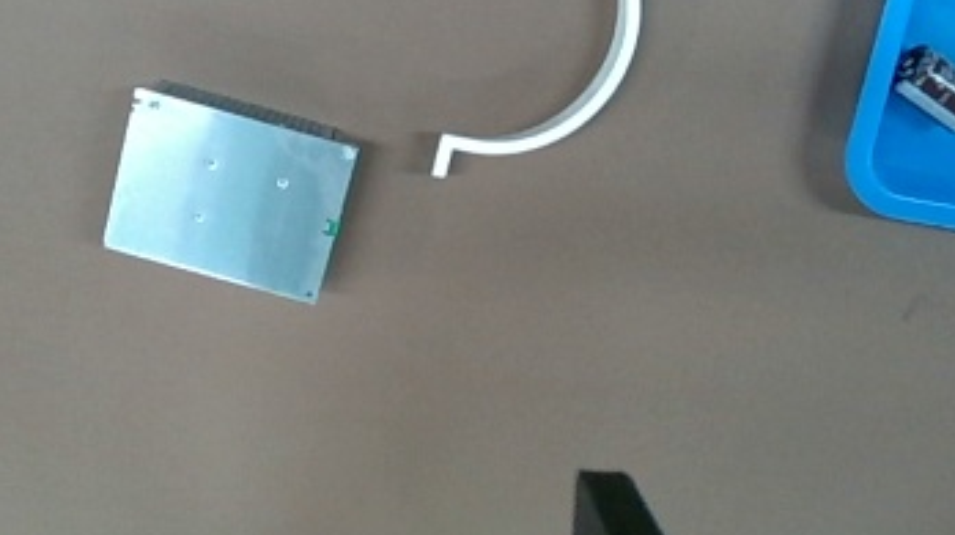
**Question:** Check whether the grey metal box @ (229, 190) measures more than 4 inches from side to side. (Y/N)
**Answer:** Y

